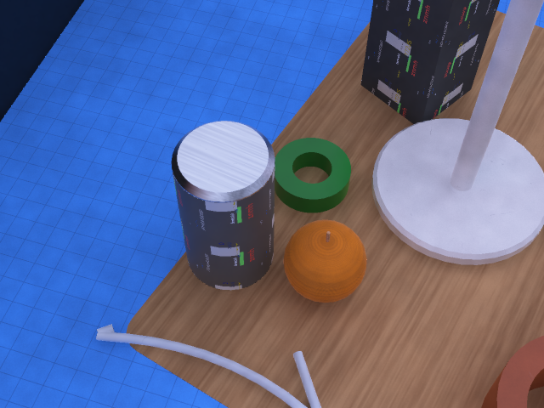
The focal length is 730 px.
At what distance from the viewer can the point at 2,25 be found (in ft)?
2.004

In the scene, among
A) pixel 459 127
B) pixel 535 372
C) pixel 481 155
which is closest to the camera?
pixel 535 372

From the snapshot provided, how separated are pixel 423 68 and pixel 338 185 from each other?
11.7 centimetres

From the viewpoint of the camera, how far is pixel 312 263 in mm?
503

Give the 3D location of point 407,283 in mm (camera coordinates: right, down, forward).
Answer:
(102, 60, 552)

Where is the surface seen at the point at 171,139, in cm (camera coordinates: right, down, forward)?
(-8.7, -5.5, 63.2)

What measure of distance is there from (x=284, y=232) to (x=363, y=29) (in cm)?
24.8

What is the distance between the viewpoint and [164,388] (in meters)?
0.505

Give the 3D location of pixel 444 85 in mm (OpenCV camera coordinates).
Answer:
(145, -99, 616)

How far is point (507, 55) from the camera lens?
0.466 metres

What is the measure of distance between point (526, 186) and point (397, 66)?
0.144 metres

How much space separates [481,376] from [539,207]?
14.8 cm

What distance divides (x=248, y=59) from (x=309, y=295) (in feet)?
0.879

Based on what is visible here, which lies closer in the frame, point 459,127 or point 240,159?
point 240,159

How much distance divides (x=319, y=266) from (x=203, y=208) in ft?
0.312

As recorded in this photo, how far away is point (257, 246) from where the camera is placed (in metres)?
0.507

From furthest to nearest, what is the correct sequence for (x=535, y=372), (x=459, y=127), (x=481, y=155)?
(x=459, y=127), (x=481, y=155), (x=535, y=372)

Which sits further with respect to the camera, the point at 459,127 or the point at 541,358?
the point at 459,127

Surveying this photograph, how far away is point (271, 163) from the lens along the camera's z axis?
18.30 inches

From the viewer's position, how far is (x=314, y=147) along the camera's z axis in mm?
603

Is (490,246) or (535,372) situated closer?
(535,372)

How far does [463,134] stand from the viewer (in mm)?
618

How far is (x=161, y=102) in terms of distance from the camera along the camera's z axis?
65.7cm
